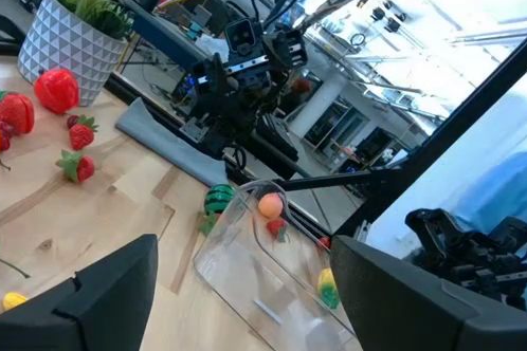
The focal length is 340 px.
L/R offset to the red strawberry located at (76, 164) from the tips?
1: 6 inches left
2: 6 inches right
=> 1
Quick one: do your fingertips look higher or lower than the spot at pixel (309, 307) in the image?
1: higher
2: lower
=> 1
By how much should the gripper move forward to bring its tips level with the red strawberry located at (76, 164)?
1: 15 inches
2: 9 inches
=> 2
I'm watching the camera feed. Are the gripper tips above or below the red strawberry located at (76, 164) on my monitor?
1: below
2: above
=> 1
